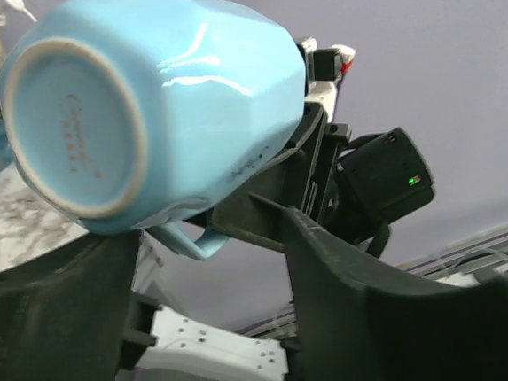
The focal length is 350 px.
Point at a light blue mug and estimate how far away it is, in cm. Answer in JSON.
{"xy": [146, 99], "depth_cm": 7.8}
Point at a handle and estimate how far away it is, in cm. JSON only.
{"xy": [168, 234], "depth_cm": 14.2}
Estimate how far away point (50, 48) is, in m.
0.080
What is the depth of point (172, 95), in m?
0.079
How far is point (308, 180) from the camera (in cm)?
22.1
